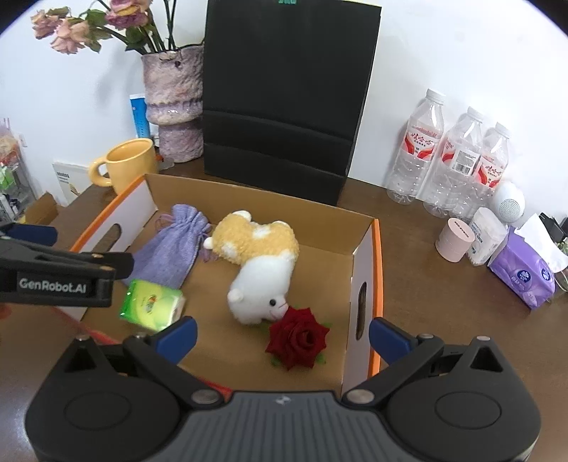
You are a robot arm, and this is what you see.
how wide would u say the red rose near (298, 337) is around 5.2 cm
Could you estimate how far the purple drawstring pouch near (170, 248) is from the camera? around 29.9 cm
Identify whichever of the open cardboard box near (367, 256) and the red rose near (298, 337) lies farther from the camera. the open cardboard box
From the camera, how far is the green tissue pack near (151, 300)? around 25.3 cm
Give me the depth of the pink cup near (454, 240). around 34.8 cm
